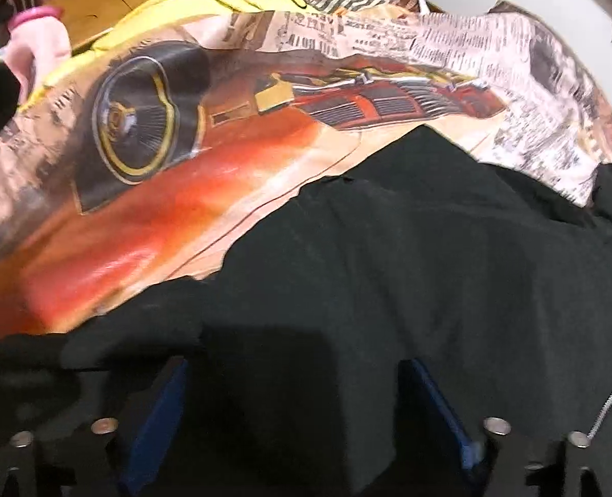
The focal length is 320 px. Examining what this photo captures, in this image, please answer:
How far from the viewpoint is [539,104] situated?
0.30 metres

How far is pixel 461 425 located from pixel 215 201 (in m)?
0.18

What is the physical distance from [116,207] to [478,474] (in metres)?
0.23

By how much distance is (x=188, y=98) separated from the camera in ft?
0.73

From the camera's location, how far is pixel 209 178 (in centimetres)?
20.3

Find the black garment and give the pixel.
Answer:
(409, 273)

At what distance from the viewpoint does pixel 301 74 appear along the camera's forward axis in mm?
284

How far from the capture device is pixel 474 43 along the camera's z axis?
1.044ft

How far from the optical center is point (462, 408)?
73 millimetres

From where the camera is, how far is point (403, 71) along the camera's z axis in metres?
0.31

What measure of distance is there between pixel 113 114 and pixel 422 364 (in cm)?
24.5

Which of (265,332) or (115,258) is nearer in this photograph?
(265,332)

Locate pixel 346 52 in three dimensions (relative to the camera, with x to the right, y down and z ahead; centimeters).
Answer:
(4.6, -22.2, 30.6)

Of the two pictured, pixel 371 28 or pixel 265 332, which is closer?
pixel 265 332

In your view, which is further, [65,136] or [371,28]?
[371,28]

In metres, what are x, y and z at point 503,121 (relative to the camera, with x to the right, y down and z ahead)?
(0.238, -0.160, 0.307)

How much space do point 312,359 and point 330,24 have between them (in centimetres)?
36.4

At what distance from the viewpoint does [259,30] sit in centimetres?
24.4
